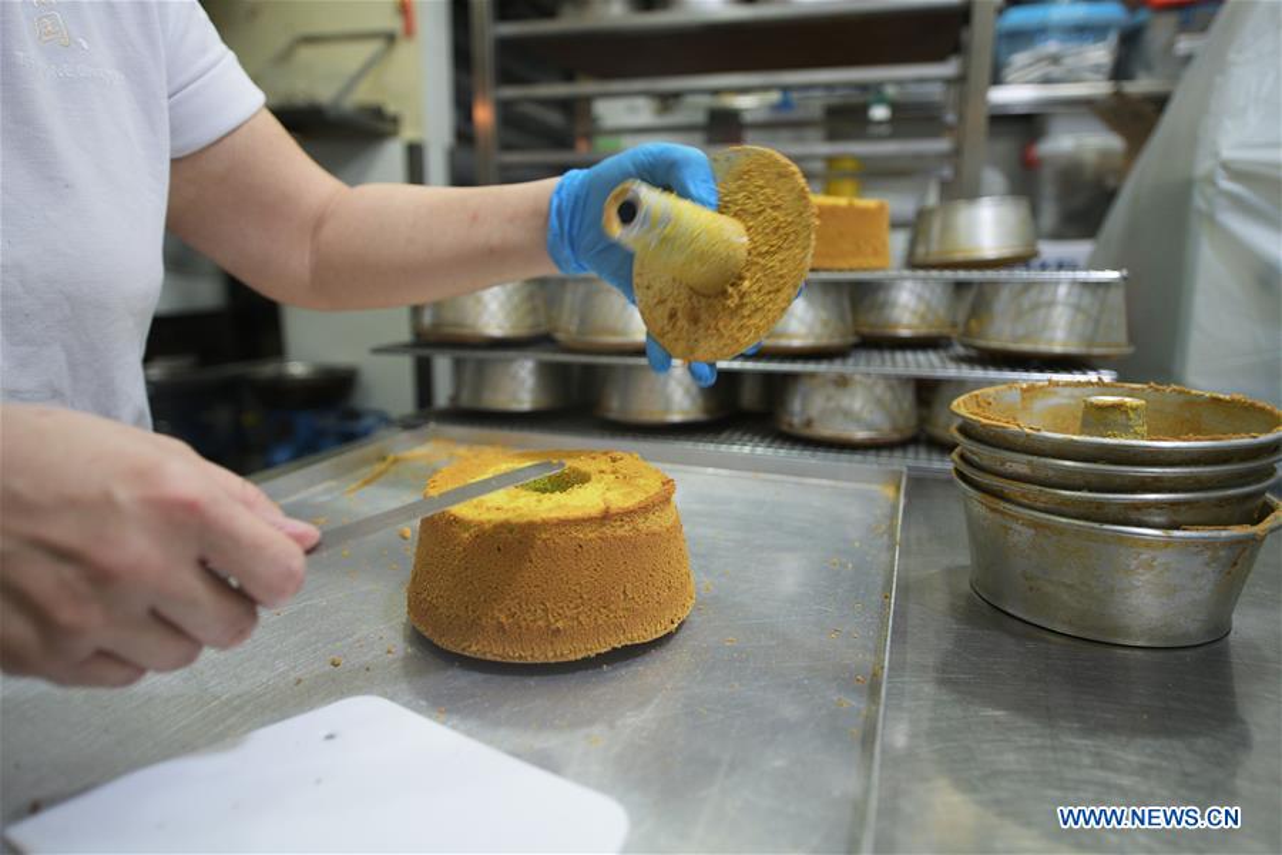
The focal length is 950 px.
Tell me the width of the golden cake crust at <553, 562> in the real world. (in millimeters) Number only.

173

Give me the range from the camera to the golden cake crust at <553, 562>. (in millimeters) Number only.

583

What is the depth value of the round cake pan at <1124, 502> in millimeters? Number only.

562

